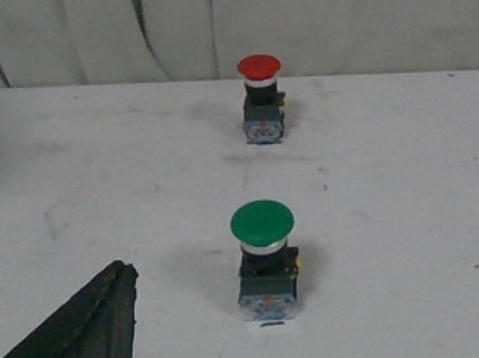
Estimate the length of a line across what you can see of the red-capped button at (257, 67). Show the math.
Real size ≈ 3.6 cm
Edges: (237, 67), (279, 67)
Size in pixels = 279 - 237 = 42 px
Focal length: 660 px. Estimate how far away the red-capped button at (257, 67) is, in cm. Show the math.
Distance = focal length · real size / size in pixels = 660 · 3.6 / 42 = 56.6 cm
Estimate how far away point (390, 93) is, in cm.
67.9
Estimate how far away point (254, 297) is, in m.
0.409
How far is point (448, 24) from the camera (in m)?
0.675
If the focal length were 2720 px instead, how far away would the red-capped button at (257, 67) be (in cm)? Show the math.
Distance = focal length · real size / size in pixels = 2720 · 3.6 / 42 = 233.1 cm
